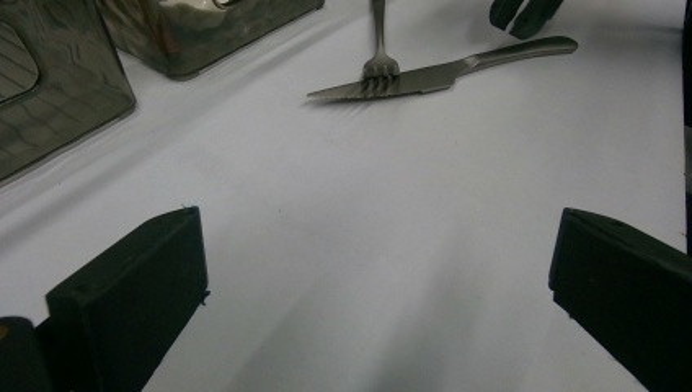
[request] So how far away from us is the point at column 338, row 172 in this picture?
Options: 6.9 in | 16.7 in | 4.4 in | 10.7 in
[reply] 6.9 in
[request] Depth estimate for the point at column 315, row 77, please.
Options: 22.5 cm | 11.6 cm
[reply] 22.5 cm
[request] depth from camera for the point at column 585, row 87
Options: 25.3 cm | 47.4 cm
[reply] 25.3 cm
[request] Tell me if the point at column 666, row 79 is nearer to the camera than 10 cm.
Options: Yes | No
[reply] No
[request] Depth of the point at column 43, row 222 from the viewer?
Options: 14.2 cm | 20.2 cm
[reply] 14.2 cm
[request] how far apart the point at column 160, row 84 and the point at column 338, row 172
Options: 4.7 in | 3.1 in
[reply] 4.7 in
